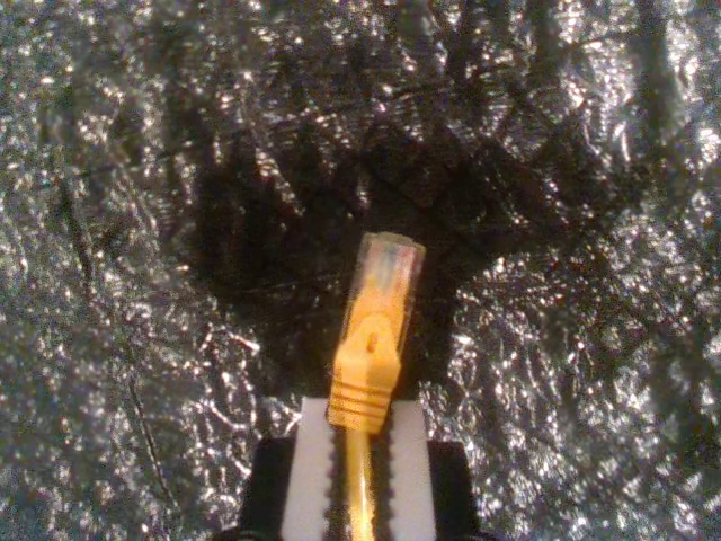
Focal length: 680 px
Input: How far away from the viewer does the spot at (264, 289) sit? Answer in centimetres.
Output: 14.1 cm.
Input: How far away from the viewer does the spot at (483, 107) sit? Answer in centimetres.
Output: 12.9 cm.
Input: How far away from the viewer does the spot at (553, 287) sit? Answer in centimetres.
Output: 14.3 cm.
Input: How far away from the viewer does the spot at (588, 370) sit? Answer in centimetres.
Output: 15.1 cm.
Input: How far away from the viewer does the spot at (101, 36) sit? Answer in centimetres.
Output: 12.1 cm.
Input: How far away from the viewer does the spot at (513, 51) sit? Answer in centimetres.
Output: 12.5 cm.
